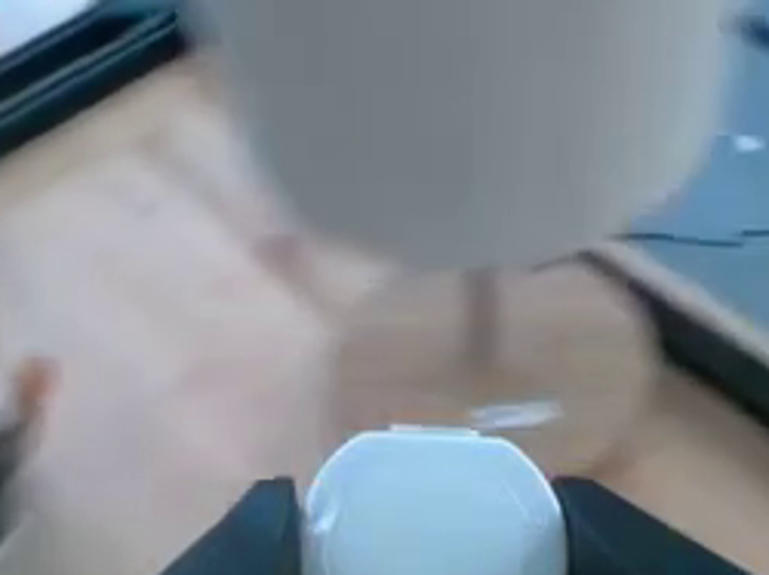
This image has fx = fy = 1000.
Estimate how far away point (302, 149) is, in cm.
27.5
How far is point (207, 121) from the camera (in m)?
0.63
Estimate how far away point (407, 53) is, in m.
0.23
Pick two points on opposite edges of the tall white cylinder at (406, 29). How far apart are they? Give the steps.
Actual size ≈ 13.6 cm
Endpoints: (213, 29), (727, 29)
Size in the image = 727 − 213 = 514 px
